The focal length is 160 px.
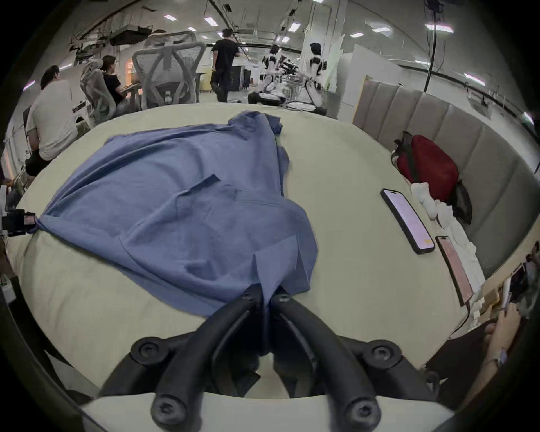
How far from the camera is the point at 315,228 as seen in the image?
19.6 centimetres

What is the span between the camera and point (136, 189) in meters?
0.188

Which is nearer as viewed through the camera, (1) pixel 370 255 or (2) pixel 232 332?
(2) pixel 232 332

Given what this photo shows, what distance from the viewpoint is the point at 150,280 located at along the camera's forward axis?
10.8cm

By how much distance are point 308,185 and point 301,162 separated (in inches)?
3.15

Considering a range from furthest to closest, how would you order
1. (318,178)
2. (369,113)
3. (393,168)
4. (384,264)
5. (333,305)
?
1. (369,113)
2. (393,168)
3. (318,178)
4. (384,264)
5. (333,305)

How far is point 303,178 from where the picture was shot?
0.271 metres

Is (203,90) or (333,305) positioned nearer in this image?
(333,305)

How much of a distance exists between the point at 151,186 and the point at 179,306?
185mm

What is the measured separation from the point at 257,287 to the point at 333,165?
32.1cm

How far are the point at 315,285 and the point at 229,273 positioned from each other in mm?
83

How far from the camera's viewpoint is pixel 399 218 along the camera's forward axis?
0.775 feet

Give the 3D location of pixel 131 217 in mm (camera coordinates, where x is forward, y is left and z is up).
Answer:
(153, 176, -2)

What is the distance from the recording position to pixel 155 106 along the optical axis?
0.810 metres

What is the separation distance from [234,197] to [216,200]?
0.90 inches

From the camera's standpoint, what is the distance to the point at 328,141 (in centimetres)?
45.8

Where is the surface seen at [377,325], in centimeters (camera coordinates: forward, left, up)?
(11.4, -11.0, -11.3)

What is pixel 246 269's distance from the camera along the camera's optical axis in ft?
0.400

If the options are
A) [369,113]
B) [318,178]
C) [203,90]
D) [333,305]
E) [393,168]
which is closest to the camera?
[333,305]

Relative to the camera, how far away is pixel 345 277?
153mm

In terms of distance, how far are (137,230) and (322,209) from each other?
0.232 metres

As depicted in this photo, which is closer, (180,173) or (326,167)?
(180,173)

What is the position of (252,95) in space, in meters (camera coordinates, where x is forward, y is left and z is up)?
(2.753, 0.375, 2.550)
